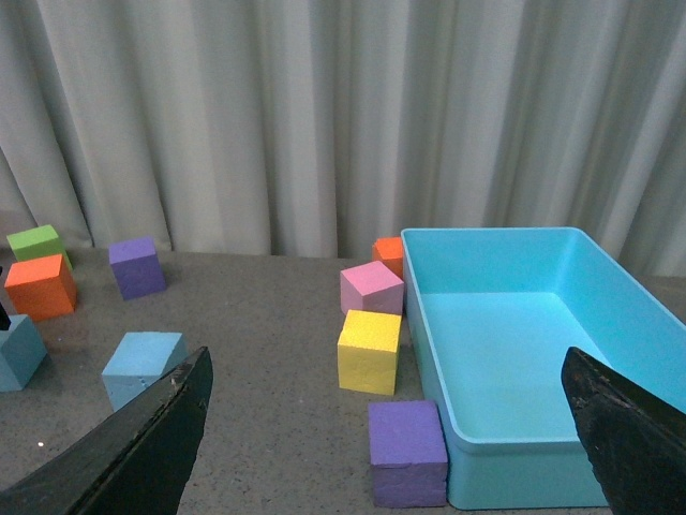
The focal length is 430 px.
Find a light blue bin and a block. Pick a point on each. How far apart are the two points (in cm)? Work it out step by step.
Light blue bin: pixel (501, 299), depth ≈ 60.0 cm
Block: pixel (408, 455), depth ≈ 32.6 cm
Difference in the image plane ≈ 19.7 cm
Depth difference = 60.0 - 32.6 = 27.4 cm
Straight-line distance = √(difference in the image plane² + depth difference²) = √(19.7² + 27.4²) = 33.7 cm
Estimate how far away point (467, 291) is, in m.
0.62
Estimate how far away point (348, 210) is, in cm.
71.6
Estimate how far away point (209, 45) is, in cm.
54.4
